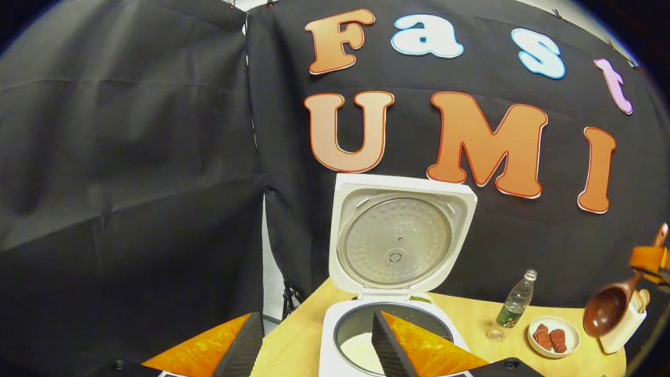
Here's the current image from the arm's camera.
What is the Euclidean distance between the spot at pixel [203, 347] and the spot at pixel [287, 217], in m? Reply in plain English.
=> In the real scene, the spot at pixel [203, 347] and the spot at pixel [287, 217] are separated by 0.960 meters, point to point.
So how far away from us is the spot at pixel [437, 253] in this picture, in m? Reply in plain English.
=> The spot at pixel [437, 253] sits 0.420 meters from the camera.
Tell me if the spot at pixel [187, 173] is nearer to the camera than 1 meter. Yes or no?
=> Yes.
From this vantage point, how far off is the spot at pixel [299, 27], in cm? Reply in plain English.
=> The estimated depth of the spot at pixel [299, 27] from the camera is 81.8 centimeters.
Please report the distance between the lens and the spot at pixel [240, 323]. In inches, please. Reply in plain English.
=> Looking through the camera, the spot at pixel [240, 323] is about 4.5 inches away.
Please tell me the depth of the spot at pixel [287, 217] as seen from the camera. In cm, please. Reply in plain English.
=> The distance from the camera to the spot at pixel [287, 217] is 103.0 centimeters.
